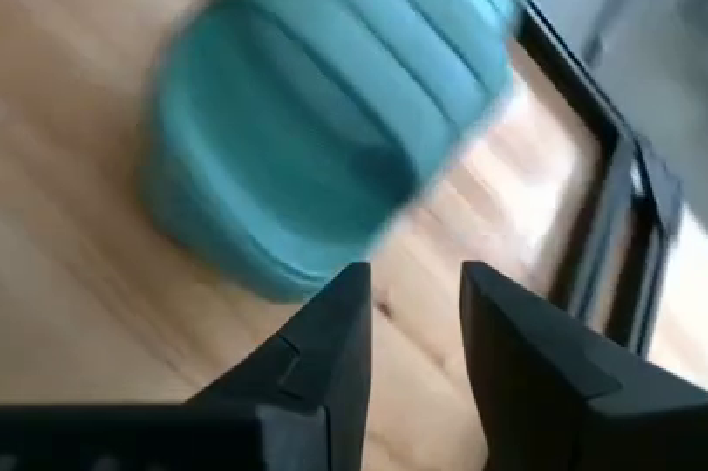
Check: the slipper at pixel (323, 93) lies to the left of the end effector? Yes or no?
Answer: yes
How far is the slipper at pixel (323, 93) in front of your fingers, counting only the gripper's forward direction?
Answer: 8.6 cm
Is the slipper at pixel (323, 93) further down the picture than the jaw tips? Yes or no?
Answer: no
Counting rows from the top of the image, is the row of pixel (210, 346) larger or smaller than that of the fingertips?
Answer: larger
